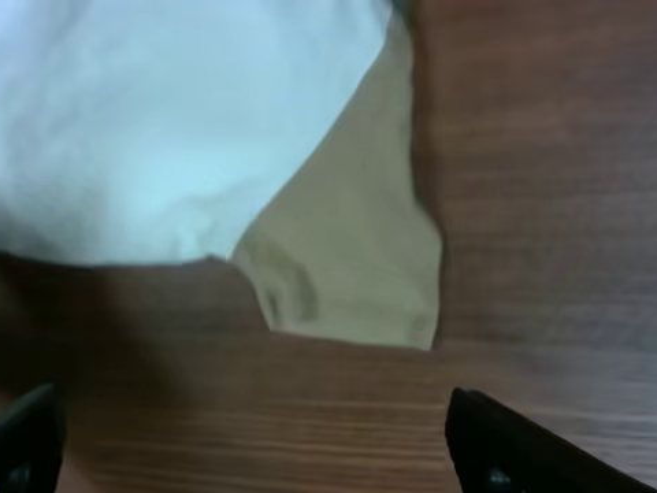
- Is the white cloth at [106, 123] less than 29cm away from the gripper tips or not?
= yes
